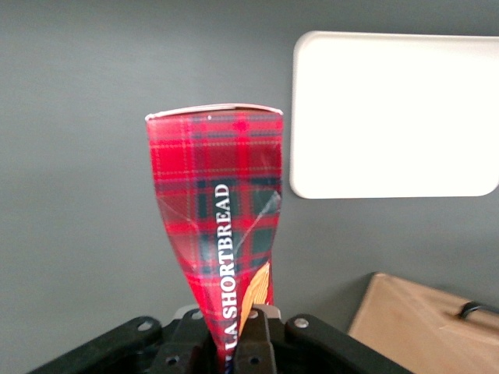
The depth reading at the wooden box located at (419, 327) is 43 centimeters.
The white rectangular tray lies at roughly 51 centimeters from the camera.
